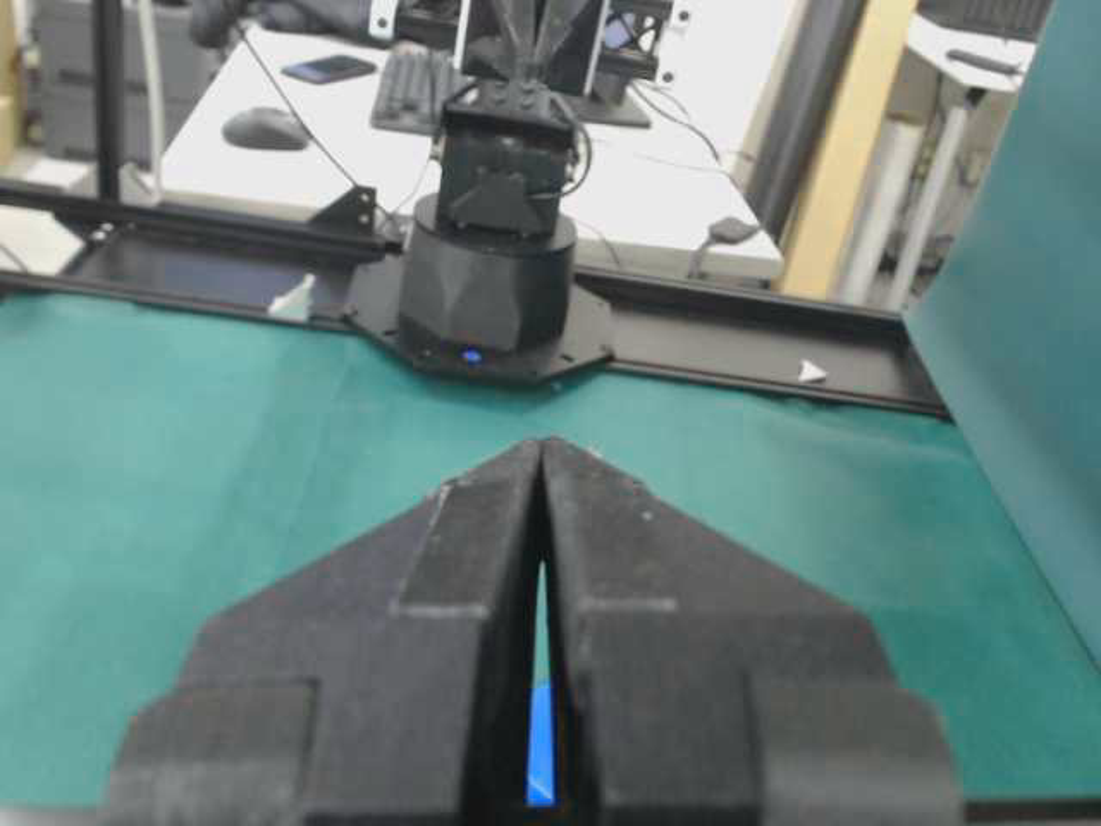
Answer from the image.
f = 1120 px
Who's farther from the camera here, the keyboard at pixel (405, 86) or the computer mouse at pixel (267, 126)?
keyboard
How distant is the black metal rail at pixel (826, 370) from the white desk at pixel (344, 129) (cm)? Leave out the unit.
61.6
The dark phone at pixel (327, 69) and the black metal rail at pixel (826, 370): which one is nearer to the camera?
black metal rail
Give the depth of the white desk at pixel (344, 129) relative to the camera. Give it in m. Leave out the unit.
1.205
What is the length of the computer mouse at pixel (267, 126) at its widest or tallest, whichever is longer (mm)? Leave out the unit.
79
